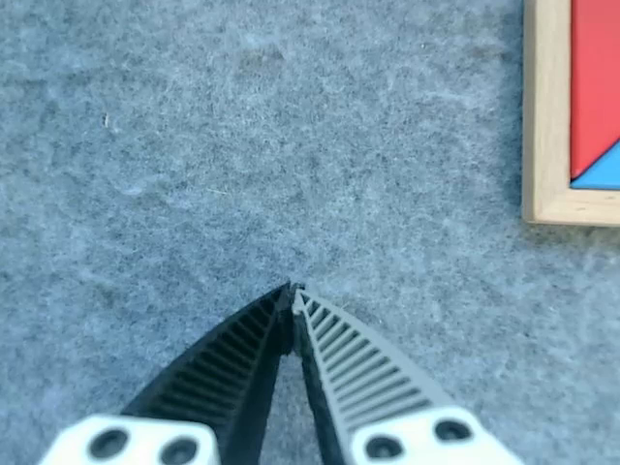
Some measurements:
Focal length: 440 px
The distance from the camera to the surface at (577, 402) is 12.1 centimetres.
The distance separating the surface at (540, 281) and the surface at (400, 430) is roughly 7.4 centimetres.
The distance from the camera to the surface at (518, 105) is 12.7 centimetres.
